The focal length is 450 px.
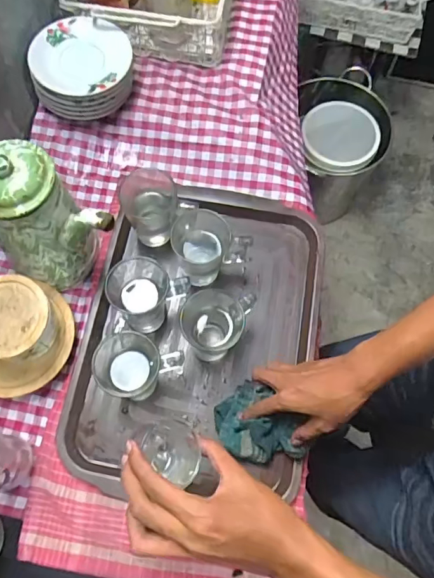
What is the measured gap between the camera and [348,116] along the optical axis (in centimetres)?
130.6

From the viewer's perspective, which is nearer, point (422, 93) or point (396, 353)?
point (396, 353)

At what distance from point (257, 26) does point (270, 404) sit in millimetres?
630

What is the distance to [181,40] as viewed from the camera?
27.24 inches

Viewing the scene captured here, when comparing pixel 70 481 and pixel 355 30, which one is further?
pixel 355 30

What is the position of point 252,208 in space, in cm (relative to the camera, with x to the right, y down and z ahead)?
(5.3, -12.1, 68.6)

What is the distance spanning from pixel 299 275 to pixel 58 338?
341 millimetres

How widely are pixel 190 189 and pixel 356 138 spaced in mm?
805

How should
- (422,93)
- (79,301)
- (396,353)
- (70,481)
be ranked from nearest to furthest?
(396,353) < (70,481) < (79,301) < (422,93)

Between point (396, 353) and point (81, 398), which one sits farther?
point (81, 398)

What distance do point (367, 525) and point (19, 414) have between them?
492 mm

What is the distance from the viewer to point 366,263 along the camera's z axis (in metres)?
1.489

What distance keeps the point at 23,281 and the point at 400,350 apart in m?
0.421

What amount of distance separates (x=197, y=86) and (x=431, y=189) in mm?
1176

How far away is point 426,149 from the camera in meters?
1.677

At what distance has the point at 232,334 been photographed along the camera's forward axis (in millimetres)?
548

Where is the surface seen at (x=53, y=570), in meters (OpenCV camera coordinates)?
(-0.193, 0.331, 0.524)

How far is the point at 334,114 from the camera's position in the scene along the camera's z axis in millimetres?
1306

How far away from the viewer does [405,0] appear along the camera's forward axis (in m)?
1.214

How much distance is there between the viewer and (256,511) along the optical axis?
0.347 metres

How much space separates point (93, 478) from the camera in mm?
547

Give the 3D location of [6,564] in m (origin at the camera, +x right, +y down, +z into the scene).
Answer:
(-0.248, 0.324, 0.521)

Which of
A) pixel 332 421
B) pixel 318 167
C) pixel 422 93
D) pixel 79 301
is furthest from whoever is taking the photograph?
pixel 422 93
